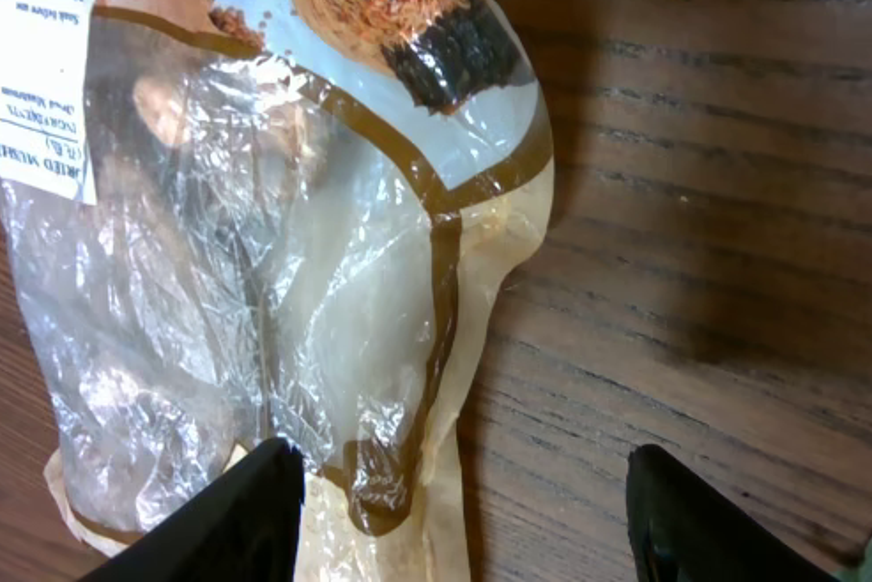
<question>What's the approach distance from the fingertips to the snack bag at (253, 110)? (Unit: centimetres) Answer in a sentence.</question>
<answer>The forward distance from the fingertips along the tool axis to the snack bag at (253, 110) is 2.7 cm.</answer>
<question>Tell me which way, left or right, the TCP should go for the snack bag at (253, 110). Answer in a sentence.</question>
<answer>Measured against the claw, the snack bag at (253, 110) lies left.</answer>
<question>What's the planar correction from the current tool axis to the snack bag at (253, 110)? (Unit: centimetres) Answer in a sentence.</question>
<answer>In the tool frame, pointing the fingers straight at the snack bag at (253, 110) calls for a shift of 3.8 cm to the left and 5.4 cm up.</answer>
